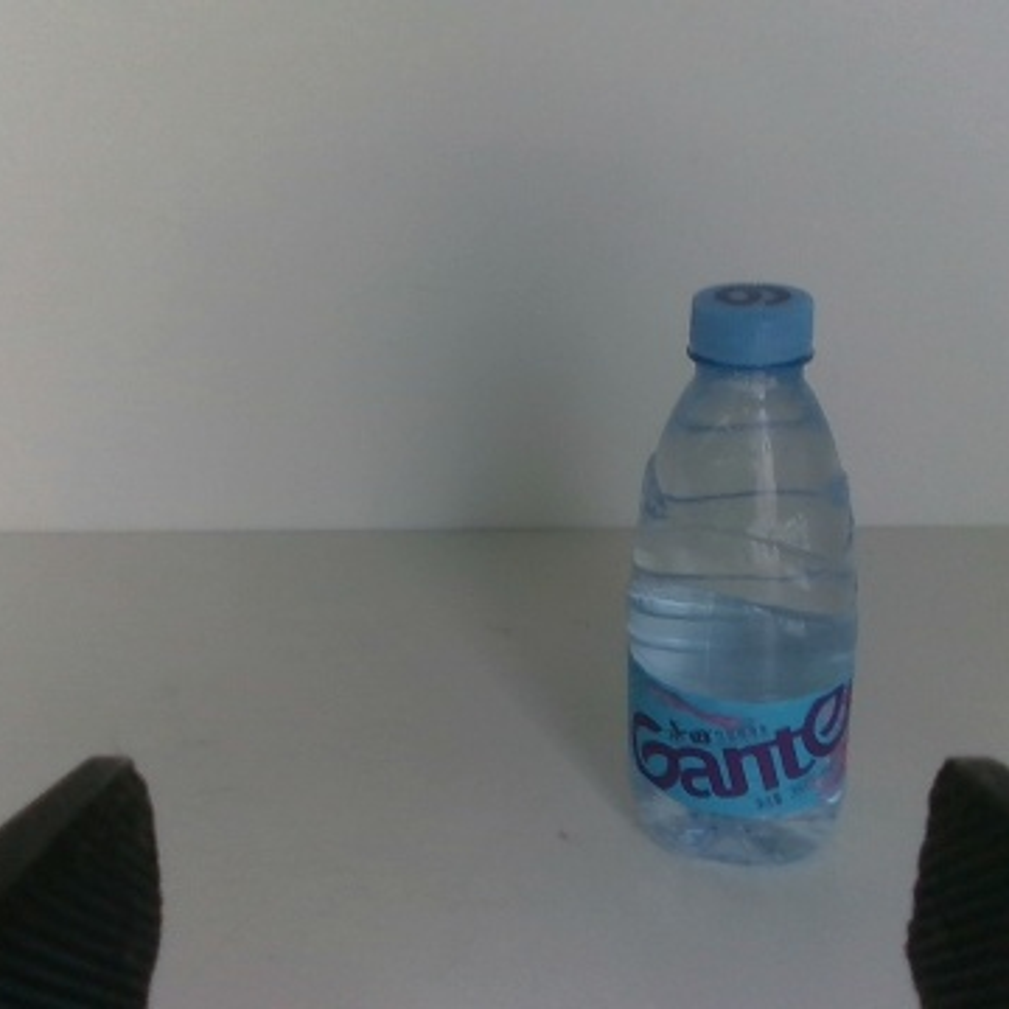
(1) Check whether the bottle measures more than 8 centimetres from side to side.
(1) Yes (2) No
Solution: (2) No
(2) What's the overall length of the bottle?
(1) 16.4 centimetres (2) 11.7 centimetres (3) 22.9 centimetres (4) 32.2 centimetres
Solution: (1) 16.4 centimetres
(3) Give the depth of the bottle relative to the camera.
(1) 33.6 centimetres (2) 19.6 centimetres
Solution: (1) 33.6 centimetres
